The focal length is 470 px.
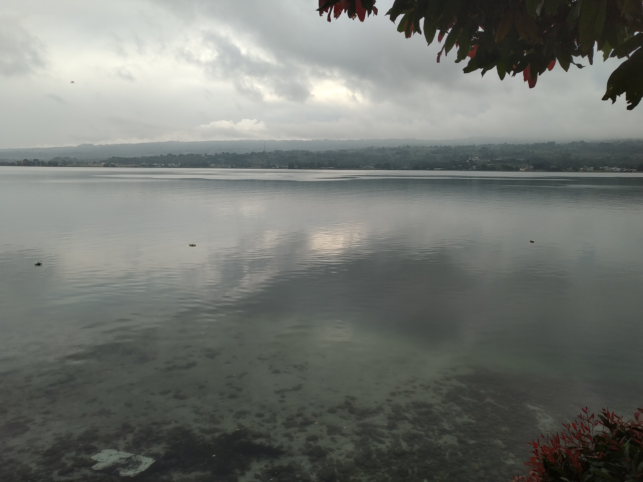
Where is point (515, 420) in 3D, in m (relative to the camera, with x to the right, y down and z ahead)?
(3.05, 2.83, 7.34)

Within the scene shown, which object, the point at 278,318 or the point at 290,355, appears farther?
the point at 278,318

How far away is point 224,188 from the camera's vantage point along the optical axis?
2911 inches

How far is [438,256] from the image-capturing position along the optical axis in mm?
21688

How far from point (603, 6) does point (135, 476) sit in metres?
6.74

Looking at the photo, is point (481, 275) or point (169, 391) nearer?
point (169, 391)

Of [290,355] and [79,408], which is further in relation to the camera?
[290,355]

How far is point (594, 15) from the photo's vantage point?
2.88m

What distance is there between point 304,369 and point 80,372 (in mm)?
4256

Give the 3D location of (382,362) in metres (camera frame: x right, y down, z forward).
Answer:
(1.24, 2.50, 9.55)

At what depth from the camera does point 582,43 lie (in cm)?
285

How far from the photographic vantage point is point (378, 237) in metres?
26.5

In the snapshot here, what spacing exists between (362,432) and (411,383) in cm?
202

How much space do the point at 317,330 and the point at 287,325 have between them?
2.65 ft

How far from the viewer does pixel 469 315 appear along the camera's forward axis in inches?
510

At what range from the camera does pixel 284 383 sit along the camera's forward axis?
8531 mm

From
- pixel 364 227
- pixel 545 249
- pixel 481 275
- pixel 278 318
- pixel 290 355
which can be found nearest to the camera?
pixel 290 355

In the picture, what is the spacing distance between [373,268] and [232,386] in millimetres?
11059

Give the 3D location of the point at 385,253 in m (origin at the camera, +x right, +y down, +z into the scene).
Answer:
(2.99, 0.60, 21.94)

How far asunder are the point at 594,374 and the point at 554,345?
5.28ft

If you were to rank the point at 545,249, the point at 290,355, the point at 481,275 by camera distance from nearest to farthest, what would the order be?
the point at 290,355 → the point at 481,275 → the point at 545,249

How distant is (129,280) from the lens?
53.0ft

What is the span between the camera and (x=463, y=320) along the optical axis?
41.2ft
